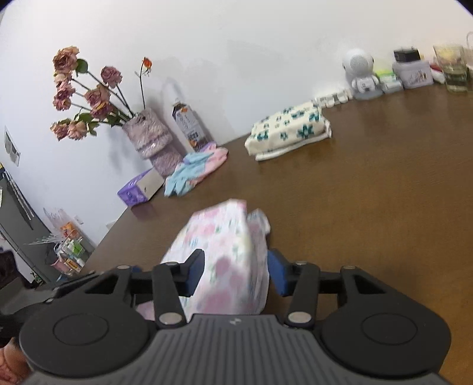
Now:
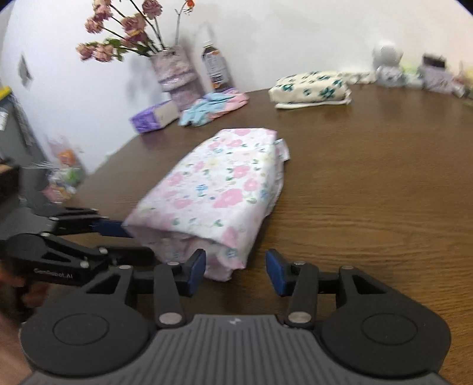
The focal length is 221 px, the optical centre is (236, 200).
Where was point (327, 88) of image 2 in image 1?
[304, 126]
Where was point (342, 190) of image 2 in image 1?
[336, 262]
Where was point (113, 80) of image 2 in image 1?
[95, 152]
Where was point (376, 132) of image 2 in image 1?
[366, 167]
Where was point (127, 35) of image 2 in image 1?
[93, 109]
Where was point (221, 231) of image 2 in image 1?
hidden
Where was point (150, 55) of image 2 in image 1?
[123, 124]
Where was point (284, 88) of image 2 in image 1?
[260, 137]
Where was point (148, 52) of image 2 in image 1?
[119, 121]
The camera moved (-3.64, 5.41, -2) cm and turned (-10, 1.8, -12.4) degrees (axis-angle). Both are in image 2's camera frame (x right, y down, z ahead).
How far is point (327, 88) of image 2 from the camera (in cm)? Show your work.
Match in image 1: (304, 126)
Lens distortion: too large to triangulate
Estimated depth ≈ 38.0 cm
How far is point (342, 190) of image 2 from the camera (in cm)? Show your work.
Match in image 1: (336, 262)
Lens distortion: too large to triangulate
Estimated depth ≈ 21.8 cm
